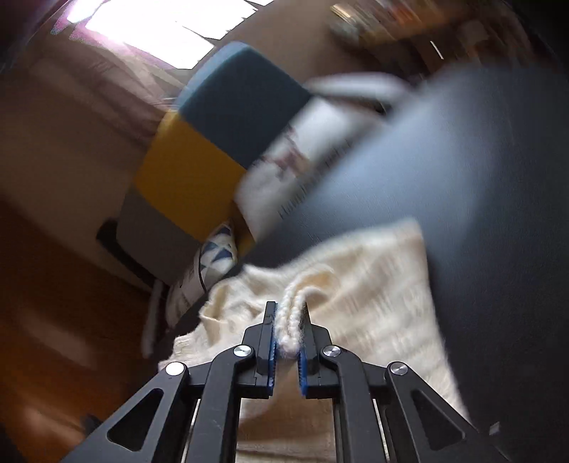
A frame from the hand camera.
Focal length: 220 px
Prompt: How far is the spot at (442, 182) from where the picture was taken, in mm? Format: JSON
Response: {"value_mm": 173}

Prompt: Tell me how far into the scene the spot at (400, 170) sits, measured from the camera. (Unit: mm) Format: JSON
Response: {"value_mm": 222}

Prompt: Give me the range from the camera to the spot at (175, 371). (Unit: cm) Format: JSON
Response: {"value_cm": 6.6}

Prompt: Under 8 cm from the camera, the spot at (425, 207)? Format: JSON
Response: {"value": false}

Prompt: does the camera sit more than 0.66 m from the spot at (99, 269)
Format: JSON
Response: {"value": true}

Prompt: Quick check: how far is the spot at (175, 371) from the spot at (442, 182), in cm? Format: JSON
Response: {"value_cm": 25.5}

